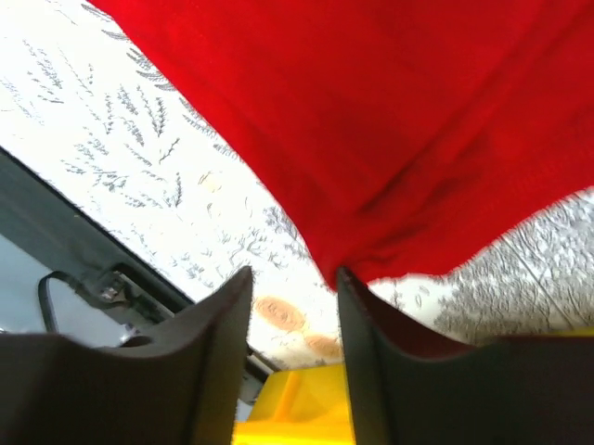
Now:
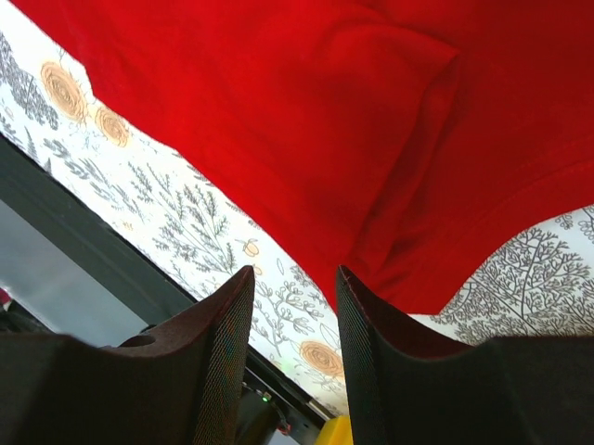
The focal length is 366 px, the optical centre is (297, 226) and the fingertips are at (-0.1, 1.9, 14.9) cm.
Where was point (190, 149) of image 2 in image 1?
[142, 25]
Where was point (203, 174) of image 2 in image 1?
[159, 70]
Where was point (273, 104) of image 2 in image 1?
out of view
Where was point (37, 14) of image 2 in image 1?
out of view
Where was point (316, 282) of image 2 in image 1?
[300, 234]
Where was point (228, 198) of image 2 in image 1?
[193, 109]
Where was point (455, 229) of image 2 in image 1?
[506, 177]
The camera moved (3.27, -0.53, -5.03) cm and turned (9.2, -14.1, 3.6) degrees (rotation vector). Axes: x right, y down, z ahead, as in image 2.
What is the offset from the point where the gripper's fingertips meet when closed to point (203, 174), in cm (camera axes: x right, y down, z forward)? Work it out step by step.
Match in image 1: (159, 70)
Lens distortion: small
With the camera's turn undone = (159, 70) rotated by (-9.2, 14.1, -3.6) degrees = (253, 148)
Shift in x = 253 − 203 = 50 px
Pixels from centre = 253 − 297 = -44 px
Depth = (focal length × move right − pixels from centre × move ahead) ÷ shift = (366 × 3.27 − (-44) × (-5.03)) ÷ 50 = (1196.82 − 221.32) ÷ 50 = 975.5 ÷ 50 = 19.5 cm
Right of the camera = (x − centre x) × depth ÷ focal length = (203 − 297) × 19.5 ÷ 366 = -5.0 cm
Down from the camera = (y − centre y) × depth ÷ focal length = (174 − 226) × 19.5 ÷ 366 = -2.8 cm
Offset = (right, down, depth) − fingertips = (-5.0, -2.8, 19.5) − (-0.1, 1.9, 14.9) = (-4.9, -4.7, 4.6) cm
Is that point where the fingertips would close? no
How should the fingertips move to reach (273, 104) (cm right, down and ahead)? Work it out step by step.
Match in image 1: out of view, so can't triangulate
Estimated depth ≈ 15.0 cm
Right of the camera = (x − centre x) × depth ÷ focal length = (273 − 297) × 15.0 ÷ 366 = -1.0 cm
Down from the camera = (y − centre y) × depth ÷ focal length = (104 − 226) × 15.0 ÷ 366 = -5.0 cm
Offset = (right, down, depth) − fingertips = (-1.0, -5.0, 15.0) − (-0.1, 1.9, 14.9) = (-0.9, -6.9, 0.1) cm
Is that point where the fingertips would close? no
